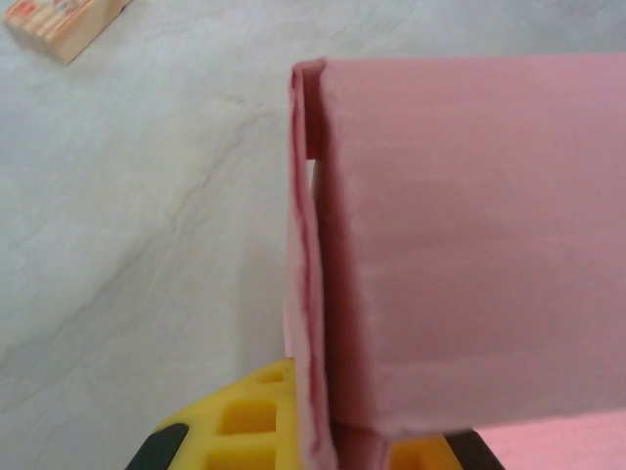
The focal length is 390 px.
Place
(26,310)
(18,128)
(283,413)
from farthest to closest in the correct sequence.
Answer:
(18,128) → (26,310) → (283,413)

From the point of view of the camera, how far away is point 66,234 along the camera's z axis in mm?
150

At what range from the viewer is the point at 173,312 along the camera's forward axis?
0.464 ft

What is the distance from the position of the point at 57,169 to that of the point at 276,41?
0.119 metres

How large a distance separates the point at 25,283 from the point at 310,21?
179 millimetres

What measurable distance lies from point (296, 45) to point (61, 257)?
14.6 centimetres

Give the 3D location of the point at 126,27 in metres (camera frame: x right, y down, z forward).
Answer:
(-0.091, -0.105, 0.191)

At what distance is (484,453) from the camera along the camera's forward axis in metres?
0.055

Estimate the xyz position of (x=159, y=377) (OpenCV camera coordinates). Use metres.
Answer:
(-0.051, 0.049, 0.133)

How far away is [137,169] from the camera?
162 mm

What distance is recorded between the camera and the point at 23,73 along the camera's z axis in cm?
17.6

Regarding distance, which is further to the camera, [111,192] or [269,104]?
[269,104]

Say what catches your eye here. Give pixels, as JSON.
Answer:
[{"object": "pink card", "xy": [469, 245]}]

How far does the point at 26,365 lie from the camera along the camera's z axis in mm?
132

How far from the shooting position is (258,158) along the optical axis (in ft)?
0.551

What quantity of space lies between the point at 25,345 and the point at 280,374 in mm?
108

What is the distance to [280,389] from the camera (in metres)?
0.075

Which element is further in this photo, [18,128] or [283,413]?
[18,128]
